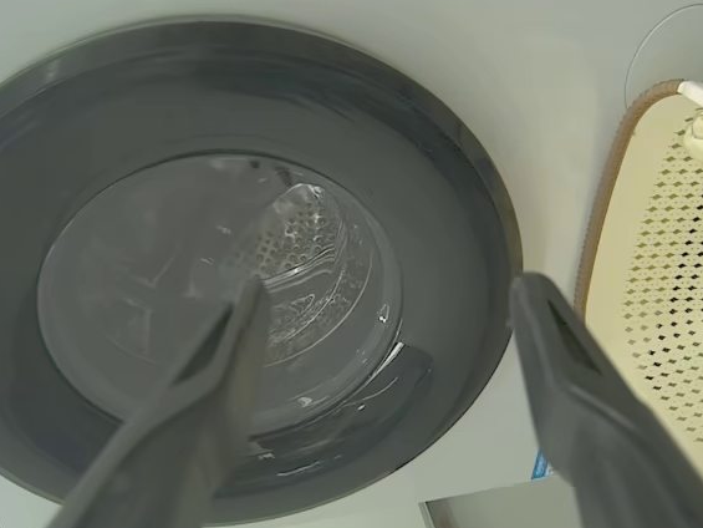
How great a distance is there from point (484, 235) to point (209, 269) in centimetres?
23.6

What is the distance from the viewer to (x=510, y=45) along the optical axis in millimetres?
443

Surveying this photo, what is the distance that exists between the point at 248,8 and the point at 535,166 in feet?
0.85

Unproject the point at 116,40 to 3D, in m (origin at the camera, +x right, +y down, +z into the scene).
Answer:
(-0.141, -0.134, 0.370)

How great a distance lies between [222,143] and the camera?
441 millimetres

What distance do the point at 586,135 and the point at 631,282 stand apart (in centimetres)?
15.9

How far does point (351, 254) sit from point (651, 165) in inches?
10.60

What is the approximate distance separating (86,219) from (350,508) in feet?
1.33

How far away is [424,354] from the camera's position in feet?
1.83

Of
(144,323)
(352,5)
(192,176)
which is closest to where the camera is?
(352,5)

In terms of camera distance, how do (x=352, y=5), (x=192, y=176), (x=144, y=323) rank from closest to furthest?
(x=352, y=5) < (x=192, y=176) < (x=144, y=323)

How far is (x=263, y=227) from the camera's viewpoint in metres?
0.53

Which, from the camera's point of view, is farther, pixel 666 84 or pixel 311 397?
pixel 311 397

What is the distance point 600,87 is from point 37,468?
55.3cm

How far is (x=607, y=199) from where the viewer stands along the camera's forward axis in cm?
52.6

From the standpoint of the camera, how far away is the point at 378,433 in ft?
1.96

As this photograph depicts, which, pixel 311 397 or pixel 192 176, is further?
pixel 311 397

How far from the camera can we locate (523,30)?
0.44m

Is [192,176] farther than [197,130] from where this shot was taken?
Yes

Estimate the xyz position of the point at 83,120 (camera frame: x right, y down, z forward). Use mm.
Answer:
(-167, -91, 394)

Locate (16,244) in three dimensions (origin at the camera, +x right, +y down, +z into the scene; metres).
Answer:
(-0.234, -0.014, 0.449)

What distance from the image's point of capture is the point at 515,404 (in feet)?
2.13

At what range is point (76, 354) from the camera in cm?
53.9
